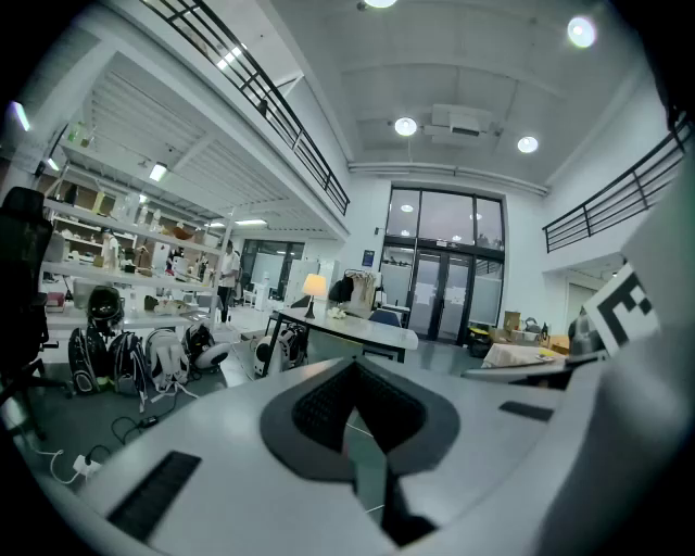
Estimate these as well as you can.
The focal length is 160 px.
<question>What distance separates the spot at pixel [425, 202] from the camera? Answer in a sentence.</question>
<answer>From where the picture was taken, the spot at pixel [425, 202] is about 448.8 cm away.</answer>
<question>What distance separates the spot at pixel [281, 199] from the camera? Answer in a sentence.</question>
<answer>From where the picture was taken, the spot at pixel [281, 199] is about 325.1 cm away.</answer>
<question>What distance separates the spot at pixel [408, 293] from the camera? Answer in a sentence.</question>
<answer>From where the picture was taken, the spot at pixel [408, 293] is about 429.0 cm away.</answer>
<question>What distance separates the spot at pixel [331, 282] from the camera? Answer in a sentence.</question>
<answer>From where the picture was taken, the spot at pixel [331, 282] is about 430.9 cm away.</answer>
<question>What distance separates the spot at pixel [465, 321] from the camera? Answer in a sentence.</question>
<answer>From where the picture was taken, the spot at pixel [465, 321] is about 376.9 cm away.</answer>
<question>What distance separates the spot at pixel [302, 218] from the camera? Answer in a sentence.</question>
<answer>From where the picture was taken, the spot at pixel [302, 218] is about 422.3 cm away.</answer>
